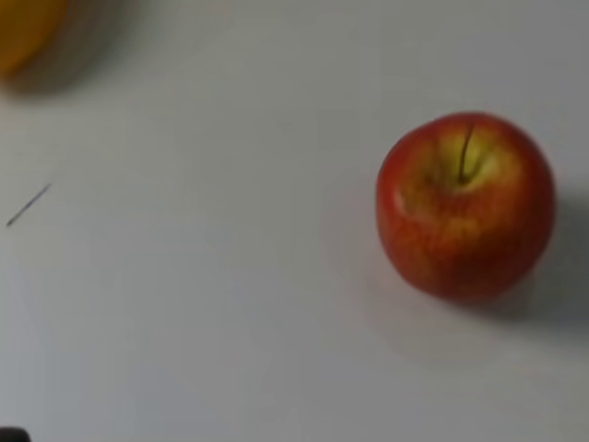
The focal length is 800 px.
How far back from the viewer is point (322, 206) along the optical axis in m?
0.40

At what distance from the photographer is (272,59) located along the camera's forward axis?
0.45 meters

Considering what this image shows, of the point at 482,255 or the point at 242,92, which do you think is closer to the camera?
the point at 482,255

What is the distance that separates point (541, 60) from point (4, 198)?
0.29m

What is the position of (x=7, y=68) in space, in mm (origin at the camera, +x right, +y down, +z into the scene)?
(-160, -85, 458)

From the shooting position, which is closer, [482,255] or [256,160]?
[482,255]

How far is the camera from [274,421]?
35.6 cm

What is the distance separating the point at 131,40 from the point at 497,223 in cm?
25.3

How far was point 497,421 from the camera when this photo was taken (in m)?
0.34

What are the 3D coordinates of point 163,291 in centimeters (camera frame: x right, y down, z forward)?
(-6.4, 3.4, 38.9)

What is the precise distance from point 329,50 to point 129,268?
0.535ft

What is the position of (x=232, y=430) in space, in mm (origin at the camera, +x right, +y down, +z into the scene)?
(-28, 94, 357)

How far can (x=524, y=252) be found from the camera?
1.044 ft

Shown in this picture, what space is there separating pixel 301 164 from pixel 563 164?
0.433 feet

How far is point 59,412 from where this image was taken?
1.215 feet

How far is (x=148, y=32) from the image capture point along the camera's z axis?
0.47m

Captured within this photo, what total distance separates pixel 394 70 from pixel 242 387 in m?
0.19

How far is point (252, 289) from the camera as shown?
0.39 m

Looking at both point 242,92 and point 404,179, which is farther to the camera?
point 242,92

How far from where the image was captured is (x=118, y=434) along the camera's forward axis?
0.36 meters

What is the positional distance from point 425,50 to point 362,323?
6.36 inches
